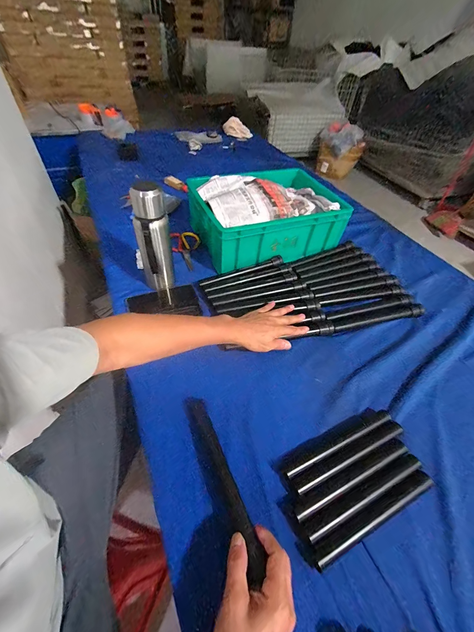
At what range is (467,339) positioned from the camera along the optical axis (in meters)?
0.608

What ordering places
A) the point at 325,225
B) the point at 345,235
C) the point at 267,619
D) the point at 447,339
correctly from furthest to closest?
the point at 345,235 → the point at 325,225 → the point at 447,339 → the point at 267,619

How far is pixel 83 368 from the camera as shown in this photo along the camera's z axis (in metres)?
0.301

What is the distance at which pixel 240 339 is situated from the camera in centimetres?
50.5

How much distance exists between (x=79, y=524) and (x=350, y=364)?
0.561 meters

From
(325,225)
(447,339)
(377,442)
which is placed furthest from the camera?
(325,225)

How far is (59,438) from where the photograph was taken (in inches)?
20.04

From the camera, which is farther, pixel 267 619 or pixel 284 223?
pixel 284 223

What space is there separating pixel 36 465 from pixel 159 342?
29.8 cm

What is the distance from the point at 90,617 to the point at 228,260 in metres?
0.663

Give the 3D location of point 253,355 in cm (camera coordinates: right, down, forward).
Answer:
(3.4, 8.2, 54.7)

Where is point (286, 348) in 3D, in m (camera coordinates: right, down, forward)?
(0.102, 0.068, 0.548)

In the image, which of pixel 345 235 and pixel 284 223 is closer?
pixel 284 223

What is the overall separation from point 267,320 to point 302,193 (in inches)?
21.24

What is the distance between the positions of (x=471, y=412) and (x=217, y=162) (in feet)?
4.680

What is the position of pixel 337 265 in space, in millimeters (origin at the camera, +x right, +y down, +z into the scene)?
(288, -144, 756)

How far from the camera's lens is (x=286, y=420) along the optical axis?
475 millimetres

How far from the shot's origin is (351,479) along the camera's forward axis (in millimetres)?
400

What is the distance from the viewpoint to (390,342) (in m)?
0.600

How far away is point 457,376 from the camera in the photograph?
0.553 metres

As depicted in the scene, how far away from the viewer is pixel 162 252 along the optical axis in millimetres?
594

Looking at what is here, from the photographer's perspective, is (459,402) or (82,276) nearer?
(459,402)

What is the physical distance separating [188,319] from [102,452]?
1.006ft
